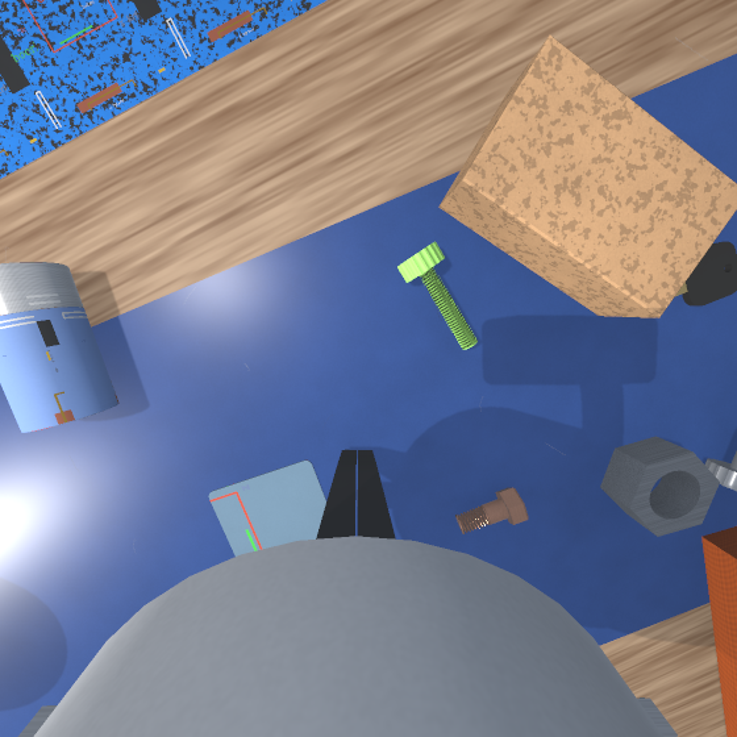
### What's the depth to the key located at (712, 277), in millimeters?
166 millimeters

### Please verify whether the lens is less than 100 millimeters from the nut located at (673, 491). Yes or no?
no

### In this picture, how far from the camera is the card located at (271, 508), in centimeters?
17.8 centimeters

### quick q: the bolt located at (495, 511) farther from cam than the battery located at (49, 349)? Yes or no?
yes

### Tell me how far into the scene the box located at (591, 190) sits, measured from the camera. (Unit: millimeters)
126 millimeters

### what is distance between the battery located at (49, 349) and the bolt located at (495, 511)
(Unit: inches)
7.9 inches

